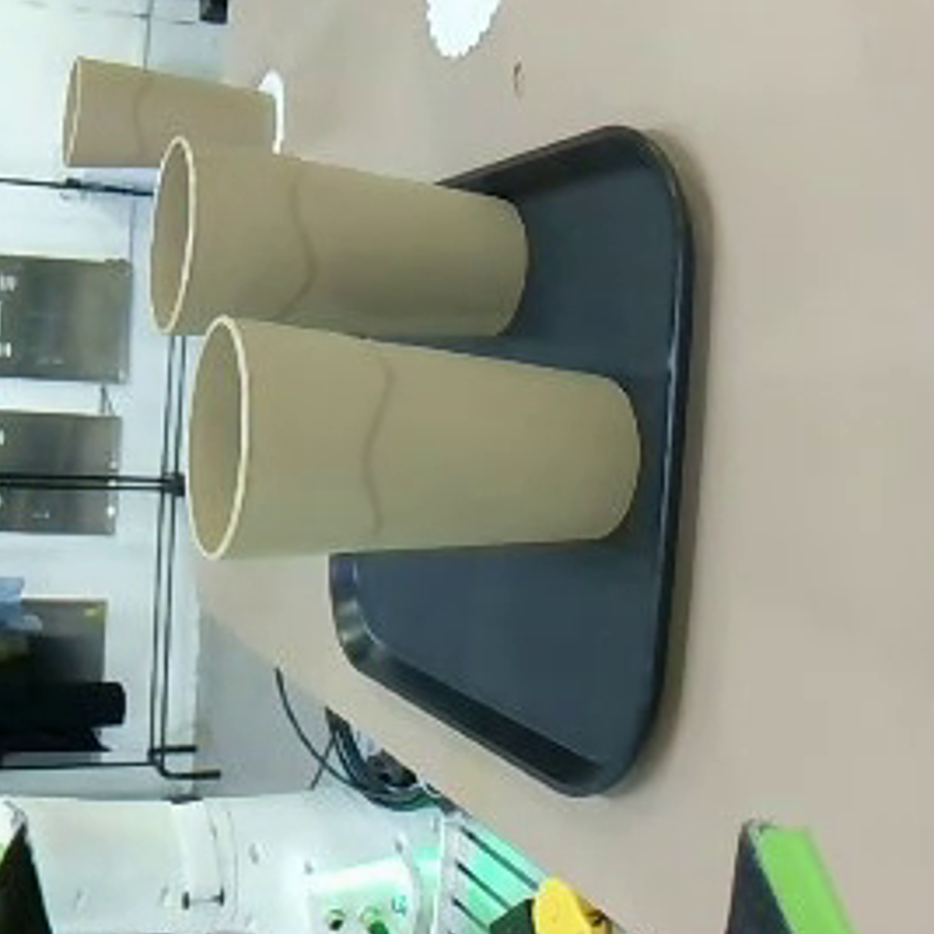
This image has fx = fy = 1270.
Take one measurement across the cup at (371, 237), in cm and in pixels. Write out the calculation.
Actual size: about 16.4 cm
Endpoints: (155, 235), (522, 240)
Size in the image = sqrt((522 - 155)^2 + (240 - 235)^2) = 367 px
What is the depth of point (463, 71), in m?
0.638
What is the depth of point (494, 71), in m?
0.599
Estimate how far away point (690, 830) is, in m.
0.439
